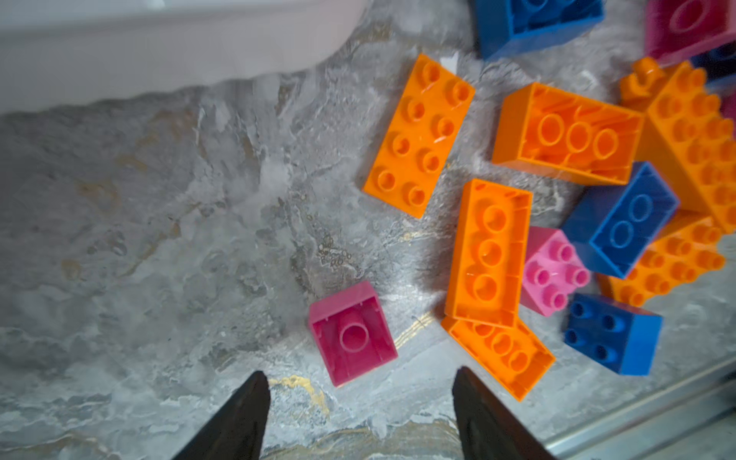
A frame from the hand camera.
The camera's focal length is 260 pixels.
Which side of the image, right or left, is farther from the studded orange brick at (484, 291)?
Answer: left
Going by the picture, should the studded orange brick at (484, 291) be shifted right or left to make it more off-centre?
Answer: right
